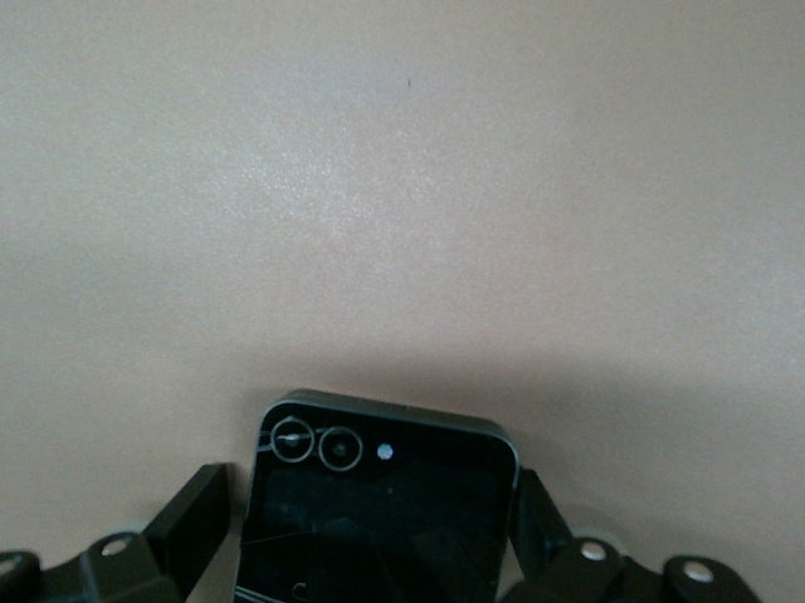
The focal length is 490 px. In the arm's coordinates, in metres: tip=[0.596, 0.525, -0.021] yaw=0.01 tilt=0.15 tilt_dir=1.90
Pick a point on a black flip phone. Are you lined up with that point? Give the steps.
Black flip phone: pixel (377, 509)
Where the gripper would land: (373, 480)
Gap right in the picture ≈ 0.005 m
Gap up in the picture ≈ 0.004 m
Picture right, in the arm's axes = (cos(yaw), sin(yaw)) = (cos(0.01), sin(0.01)) = (1.000, 0.010)
Picture up, in the arm's axes = (-sin(yaw), cos(yaw)) = (-0.010, 1.000)
Move = gap right × picture right + gap up × picture up = 0.005 × (1.000, 0.010) + 0.004 × (-0.010, 1.000) = (0.005, 0.004) m
Goal = tip + move = (0.596, 0.525) + (0.005, 0.004) = (0.601, 0.529) m
Distance to move = √(0.005² + 0.004²) = 0.006 m
Lined up (within 0.02 m)? 0.006 < 0.02, so yes
